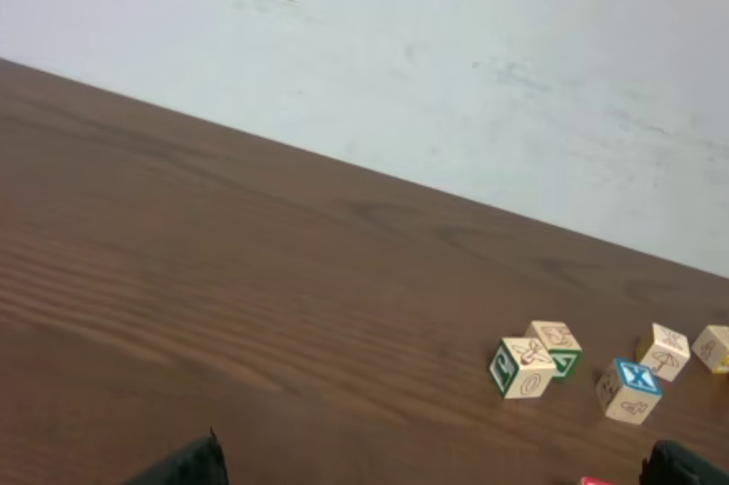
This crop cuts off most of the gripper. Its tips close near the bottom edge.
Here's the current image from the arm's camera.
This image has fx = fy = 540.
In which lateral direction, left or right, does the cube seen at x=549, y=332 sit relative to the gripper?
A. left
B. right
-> B
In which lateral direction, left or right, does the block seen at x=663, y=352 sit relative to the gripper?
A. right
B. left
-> A
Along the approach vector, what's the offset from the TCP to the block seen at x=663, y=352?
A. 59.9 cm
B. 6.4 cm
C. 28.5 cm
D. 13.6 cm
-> C
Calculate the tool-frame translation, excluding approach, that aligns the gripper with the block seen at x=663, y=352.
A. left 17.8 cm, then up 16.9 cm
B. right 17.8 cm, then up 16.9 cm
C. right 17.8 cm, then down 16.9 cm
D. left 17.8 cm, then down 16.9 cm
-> C
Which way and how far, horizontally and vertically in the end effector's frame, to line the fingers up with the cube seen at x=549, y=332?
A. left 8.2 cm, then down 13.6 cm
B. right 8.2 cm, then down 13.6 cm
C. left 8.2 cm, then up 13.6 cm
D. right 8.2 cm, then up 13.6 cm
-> B
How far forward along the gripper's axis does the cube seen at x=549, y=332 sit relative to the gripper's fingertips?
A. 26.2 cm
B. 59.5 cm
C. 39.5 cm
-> A
